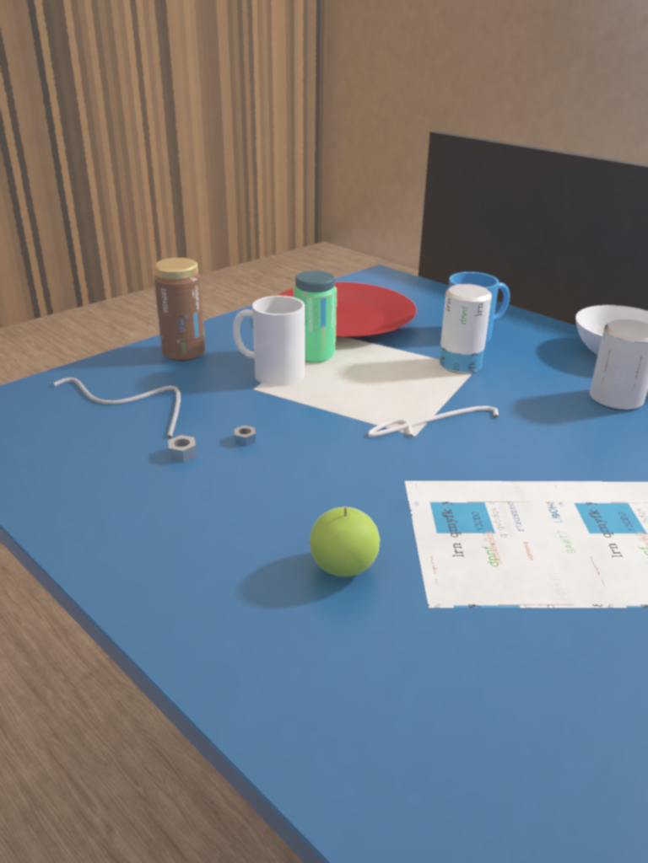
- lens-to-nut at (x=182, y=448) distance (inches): 35.6
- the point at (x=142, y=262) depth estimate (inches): 151.3
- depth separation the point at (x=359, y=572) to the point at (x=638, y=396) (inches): 12.1
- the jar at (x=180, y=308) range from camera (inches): 43.5
